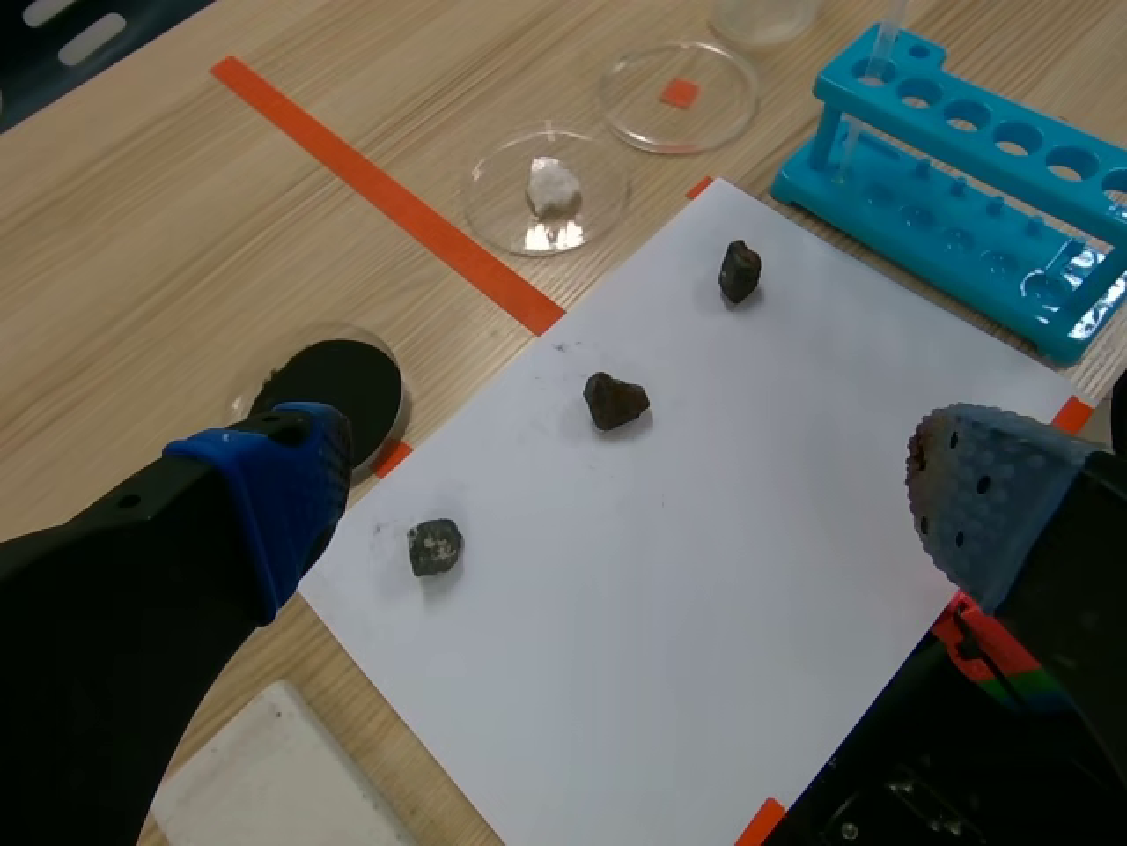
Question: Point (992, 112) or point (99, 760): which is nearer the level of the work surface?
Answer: Point (992, 112)

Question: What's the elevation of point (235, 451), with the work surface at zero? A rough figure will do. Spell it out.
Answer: Two hundred five millimetres

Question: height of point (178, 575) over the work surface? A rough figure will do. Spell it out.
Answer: Two hundred nine millimetres

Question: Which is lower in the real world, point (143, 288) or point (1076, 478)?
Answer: Point (143, 288)

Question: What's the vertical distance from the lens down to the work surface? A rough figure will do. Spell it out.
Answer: Two hundred eighty millimetres

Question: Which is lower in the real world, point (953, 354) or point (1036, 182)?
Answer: Point (953, 354)

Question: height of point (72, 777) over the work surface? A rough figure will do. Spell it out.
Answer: Two hundred fourteen millimetres

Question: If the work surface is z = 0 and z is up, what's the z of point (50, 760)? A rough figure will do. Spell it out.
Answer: Two hundred seventeen millimetres

